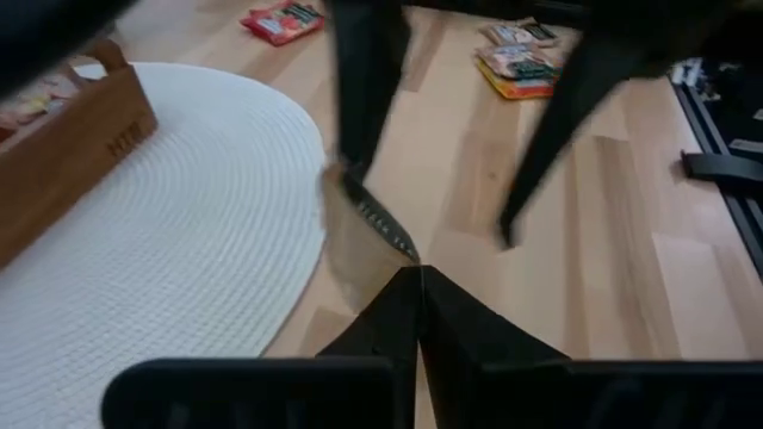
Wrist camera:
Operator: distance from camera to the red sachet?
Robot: 435 millimeters
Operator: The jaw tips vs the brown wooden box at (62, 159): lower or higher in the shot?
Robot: lower
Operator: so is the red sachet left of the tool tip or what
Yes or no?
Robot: yes
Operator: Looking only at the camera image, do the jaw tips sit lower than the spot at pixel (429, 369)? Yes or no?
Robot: no
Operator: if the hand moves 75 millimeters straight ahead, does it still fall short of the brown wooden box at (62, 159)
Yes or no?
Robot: yes
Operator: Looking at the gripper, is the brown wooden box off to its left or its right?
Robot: left
